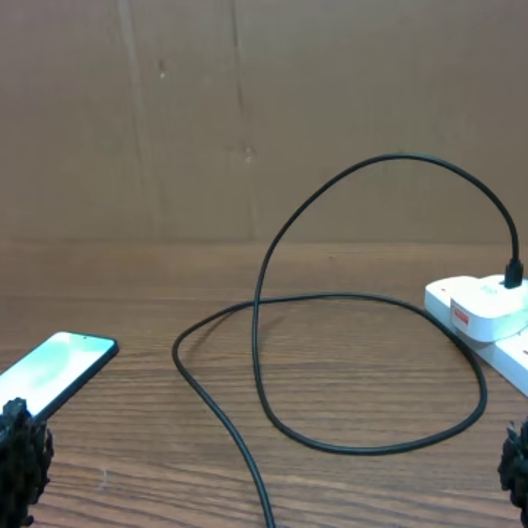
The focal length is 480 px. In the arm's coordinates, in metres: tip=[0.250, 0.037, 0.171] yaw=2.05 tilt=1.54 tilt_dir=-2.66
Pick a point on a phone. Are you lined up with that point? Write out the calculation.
Phone: at (49, 374)
Going straight down, the gripper lands: below the picture
Gap right in the picture ~ -0.215 m
Gap up in the picture ~ 0.248 m
Picture right, in the arm's axes = (cos(yaw), sin(yaw)) = (cos(2.05), sin(2.05)) = (-0.461, 0.887)
Picture up, in the arm's axes = (-sin(yaw), cos(yaw)) = (-0.887, -0.461)
Move = gap right * picture right + gap up * picture up = -0.215 * (-0.461, 0.887) + 0.248 * (-0.887, -0.461) = (-0.121, -0.305) m
Target = tip + move = (0.250, 0.037) + (-0.121, -0.305) = (0.129, -0.268) m
Length of the move = sqrt((-0.121)**2 + (-0.305)**2) = 0.328 m
Lined up (within 0.02 m)? 0.328 >= 0.02, so no
